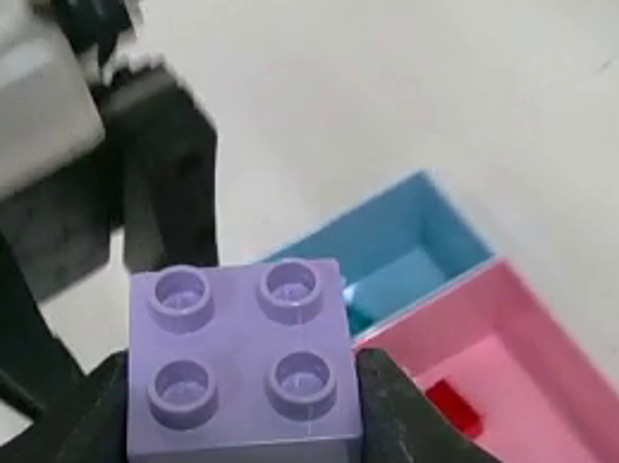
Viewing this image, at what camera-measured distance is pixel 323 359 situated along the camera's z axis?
129 millimetres

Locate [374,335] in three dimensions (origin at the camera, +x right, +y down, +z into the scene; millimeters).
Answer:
(33, 53, 483)

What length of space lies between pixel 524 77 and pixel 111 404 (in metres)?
0.584

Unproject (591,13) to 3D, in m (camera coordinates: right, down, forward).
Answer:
(0.202, -0.157, 0.684)

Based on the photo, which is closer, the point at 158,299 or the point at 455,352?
the point at 158,299

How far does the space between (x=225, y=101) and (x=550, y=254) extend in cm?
26.4

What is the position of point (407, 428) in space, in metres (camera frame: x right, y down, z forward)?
(0.011, 0.022, 0.106)

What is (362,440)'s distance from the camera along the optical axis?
12.5 centimetres

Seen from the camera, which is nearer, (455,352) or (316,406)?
(316,406)

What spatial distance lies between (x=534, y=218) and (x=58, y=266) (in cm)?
38.7

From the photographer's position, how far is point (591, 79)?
2.128ft

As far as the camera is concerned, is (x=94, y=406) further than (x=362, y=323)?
No

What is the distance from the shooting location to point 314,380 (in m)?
0.132

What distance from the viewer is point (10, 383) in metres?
0.261

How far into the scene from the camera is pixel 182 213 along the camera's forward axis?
0.262 metres

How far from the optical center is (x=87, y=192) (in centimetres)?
25.4

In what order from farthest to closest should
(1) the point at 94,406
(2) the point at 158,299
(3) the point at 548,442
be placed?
(3) the point at 548,442 → (2) the point at 158,299 → (1) the point at 94,406

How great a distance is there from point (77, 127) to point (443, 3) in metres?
0.563

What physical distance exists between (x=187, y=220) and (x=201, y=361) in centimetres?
14.0

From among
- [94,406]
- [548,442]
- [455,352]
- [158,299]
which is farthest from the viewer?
[455,352]

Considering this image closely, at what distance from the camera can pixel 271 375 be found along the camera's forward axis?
12.6 centimetres

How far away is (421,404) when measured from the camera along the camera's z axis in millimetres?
116

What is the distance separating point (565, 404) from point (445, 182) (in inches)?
6.90
